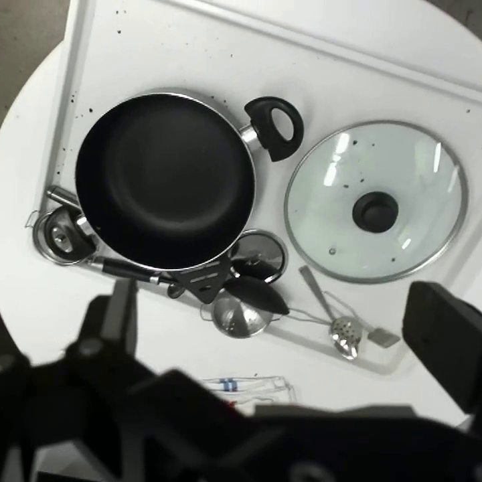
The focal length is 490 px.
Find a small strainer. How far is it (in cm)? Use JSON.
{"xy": [242, 318], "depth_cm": 81.9}
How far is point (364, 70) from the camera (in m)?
0.654
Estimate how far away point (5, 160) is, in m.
0.818
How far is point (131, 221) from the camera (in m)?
0.785
